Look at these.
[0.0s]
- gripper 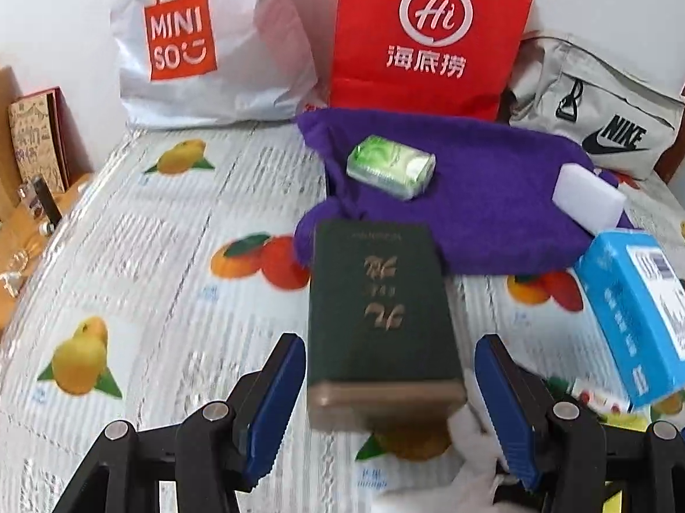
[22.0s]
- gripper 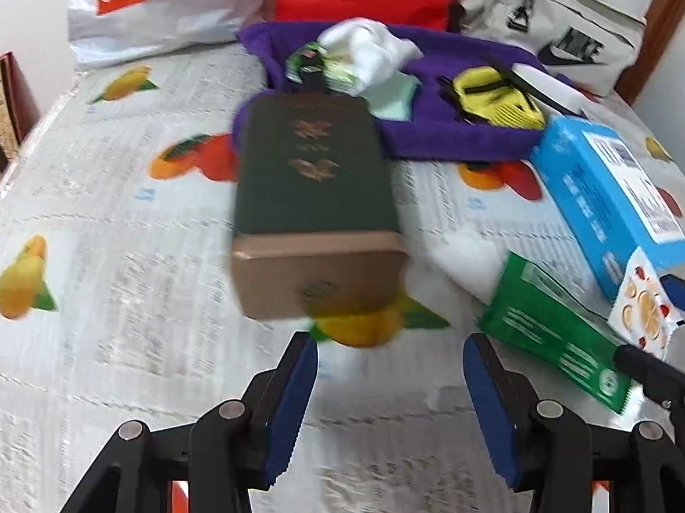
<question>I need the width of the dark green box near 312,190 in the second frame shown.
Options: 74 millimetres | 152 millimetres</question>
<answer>74 millimetres</answer>
